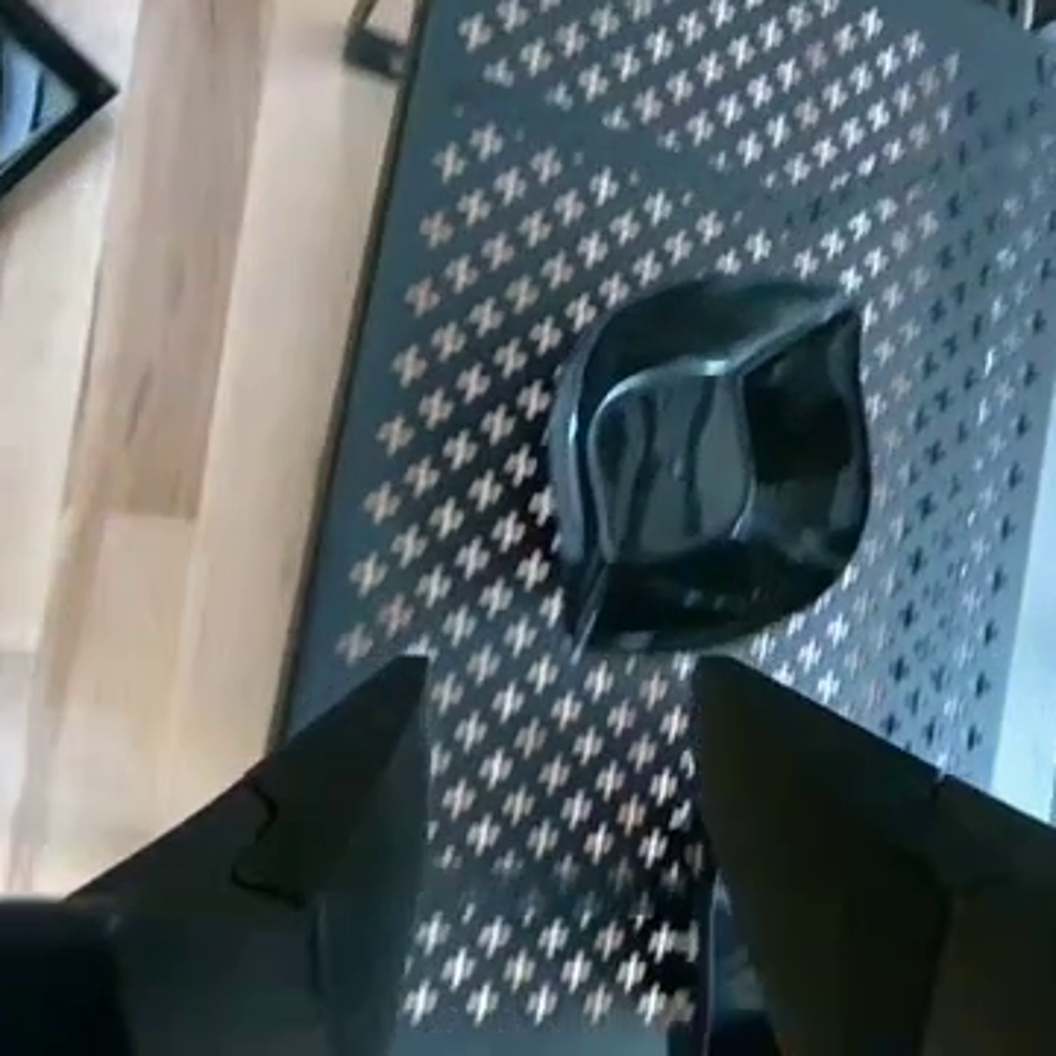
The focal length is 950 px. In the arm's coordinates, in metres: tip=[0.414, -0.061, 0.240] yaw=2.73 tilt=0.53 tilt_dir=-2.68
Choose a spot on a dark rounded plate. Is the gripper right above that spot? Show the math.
Dark rounded plate: pixel (717, 453)
Spot straight below the gripper: (357, 631)
Offset right in the image ≈ 0.086 m
Offset up in the image ≈ 0.042 m
Image right, in the arm's axes = (cos(yaw), sin(yaw)) = (cos(2.73), sin(2.73)) = (-0.916, 0.400)
Image up, in the arm's axes = (-sin(yaw), cos(yaw)) = (-0.400, -0.916)
Move = offset right · image right + offset up · image up = 0.086 · (-0.916, 0.400) + 0.042 · (-0.400, -0.916) = (-0.096, -0.004) m
Goal = tip + move = (0.414, -0.061) + (-0.096, -0.004) = (0.318, -0.065) m
Length of the move = √((-0.096)² + (-0.004)²) = 0.096 m
Lined up (within 0.02 m)? 0.096 ≥ 0.02, so no
